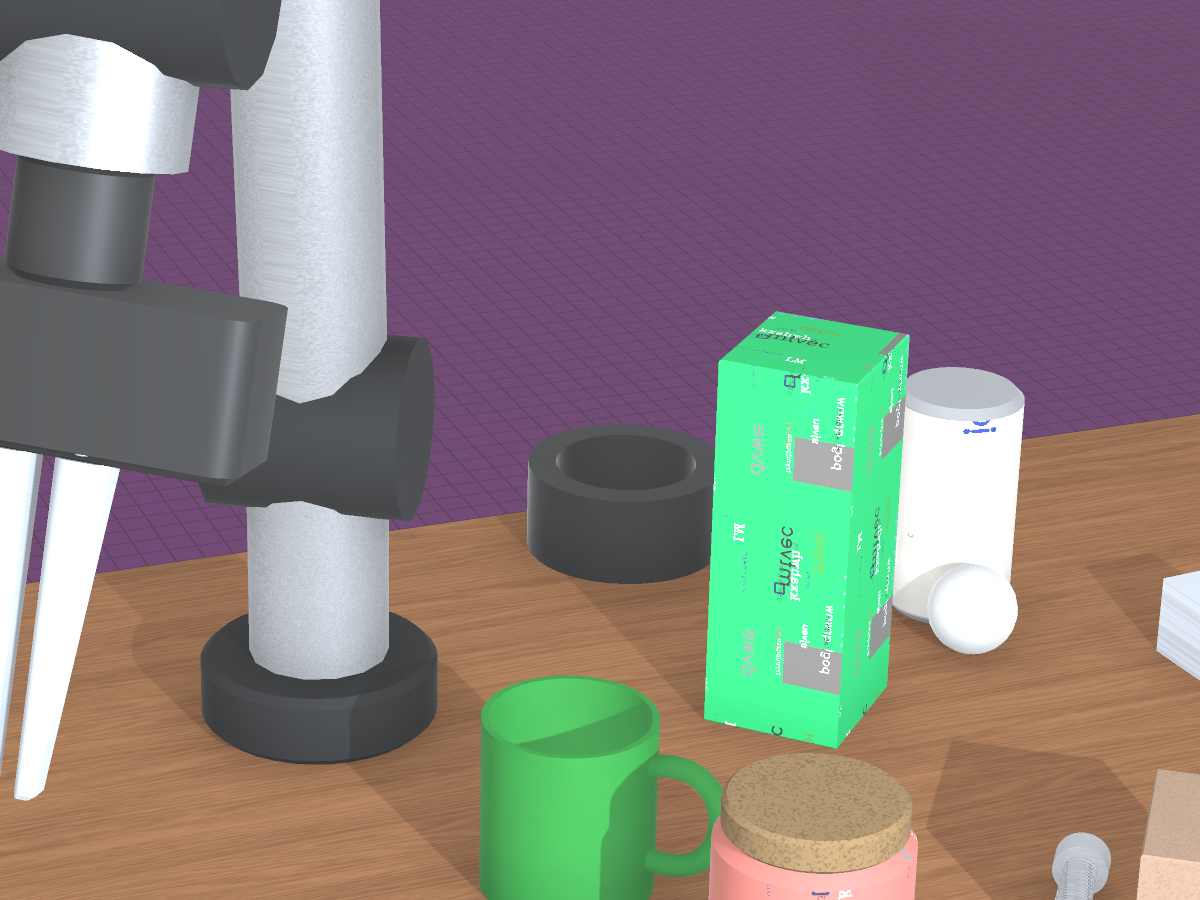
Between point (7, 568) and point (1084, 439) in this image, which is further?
point (1084, 439)

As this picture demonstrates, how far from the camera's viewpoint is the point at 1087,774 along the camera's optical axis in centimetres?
160.2

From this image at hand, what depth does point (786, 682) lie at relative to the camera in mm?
1617

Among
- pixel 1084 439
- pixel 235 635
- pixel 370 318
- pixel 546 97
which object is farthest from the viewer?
pixel 546 97

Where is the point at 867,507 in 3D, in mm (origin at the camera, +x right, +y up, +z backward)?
(127, -27, -1594)

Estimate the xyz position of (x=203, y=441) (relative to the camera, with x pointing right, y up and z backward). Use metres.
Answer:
(-0.130, 0.003, -1.100)

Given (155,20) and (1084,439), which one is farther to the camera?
(1084,439)

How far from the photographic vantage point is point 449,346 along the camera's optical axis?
4385mm

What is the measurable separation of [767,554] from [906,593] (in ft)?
0.57

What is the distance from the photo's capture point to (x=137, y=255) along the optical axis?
44.00 inches

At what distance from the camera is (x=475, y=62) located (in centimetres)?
558.5

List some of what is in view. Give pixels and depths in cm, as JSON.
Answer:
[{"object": "mug", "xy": [578, 799], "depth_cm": 143.8}, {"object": "ball", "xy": [972, 609], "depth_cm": 169.1}]

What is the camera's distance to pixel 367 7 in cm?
146.8

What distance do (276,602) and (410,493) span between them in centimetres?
8.3

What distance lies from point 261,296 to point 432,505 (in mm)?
2396

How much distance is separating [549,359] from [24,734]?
3.22 meters

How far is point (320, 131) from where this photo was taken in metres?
1.48

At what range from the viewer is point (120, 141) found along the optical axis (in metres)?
1.09
